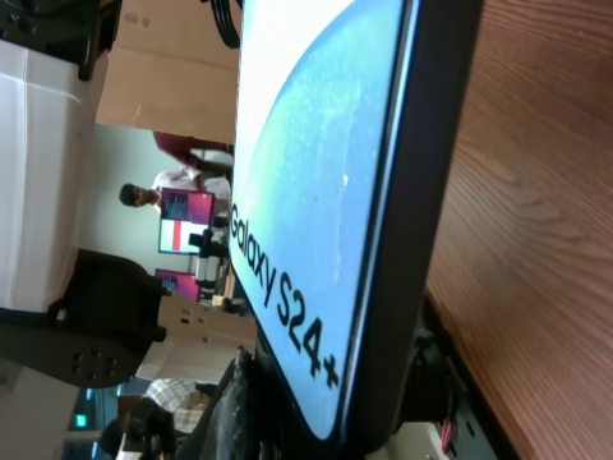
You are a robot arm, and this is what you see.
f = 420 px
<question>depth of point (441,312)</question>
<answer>54.3 centimeters</answer>
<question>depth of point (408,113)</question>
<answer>4.2 centimeters</answer>
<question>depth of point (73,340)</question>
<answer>29.4 centimeters</answer>
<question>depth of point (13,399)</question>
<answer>472.4 centimeters</answer>
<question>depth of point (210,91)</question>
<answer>86.1 centimeters</answer>
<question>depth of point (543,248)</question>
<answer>40.5 centimeters</answer>
